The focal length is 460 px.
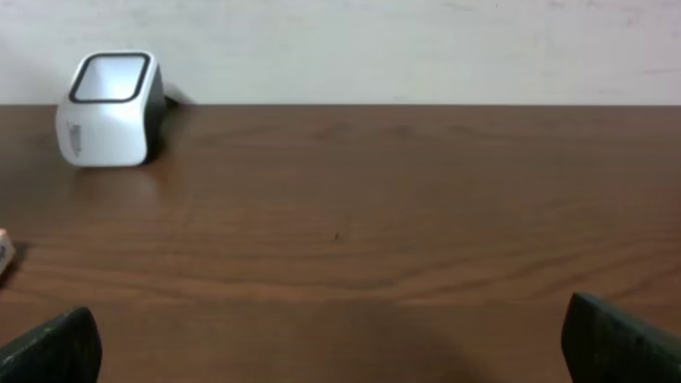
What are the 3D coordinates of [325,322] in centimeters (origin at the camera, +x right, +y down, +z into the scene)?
(-1.0, 8.6, 30.7)

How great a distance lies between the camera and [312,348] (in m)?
0.290

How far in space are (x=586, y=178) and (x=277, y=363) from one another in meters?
0.354

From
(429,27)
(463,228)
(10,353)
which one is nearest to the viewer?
(10,353)

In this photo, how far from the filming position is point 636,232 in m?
0.395

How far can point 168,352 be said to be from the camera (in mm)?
284

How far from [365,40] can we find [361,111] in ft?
0.284

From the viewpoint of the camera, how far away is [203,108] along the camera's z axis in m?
0.582

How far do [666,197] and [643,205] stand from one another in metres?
0.034

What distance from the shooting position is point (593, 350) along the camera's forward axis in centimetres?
8.4

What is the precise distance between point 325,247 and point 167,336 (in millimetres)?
134

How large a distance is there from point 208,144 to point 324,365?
0.306m

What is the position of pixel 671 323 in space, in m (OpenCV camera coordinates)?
(0.218, 0.087, 0.316)

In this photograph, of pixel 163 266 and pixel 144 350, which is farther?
pixel 163 266

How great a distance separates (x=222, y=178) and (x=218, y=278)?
13.7 centimetres

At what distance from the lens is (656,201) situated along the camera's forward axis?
1.423 ft

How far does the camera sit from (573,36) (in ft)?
1.811

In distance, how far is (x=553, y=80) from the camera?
58.2 centimetres

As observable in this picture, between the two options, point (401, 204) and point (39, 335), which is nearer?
point (39, 335)

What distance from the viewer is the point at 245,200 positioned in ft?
1.377

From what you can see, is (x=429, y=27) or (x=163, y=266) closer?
(x=163, y=266)

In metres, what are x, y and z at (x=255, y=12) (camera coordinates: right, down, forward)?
(-0.099, -0.209, 0.527)

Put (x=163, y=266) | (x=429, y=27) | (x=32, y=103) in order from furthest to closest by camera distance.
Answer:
1. (x=32, y=103)
2. (x=429, y=27)
3. (x=163, y=266)
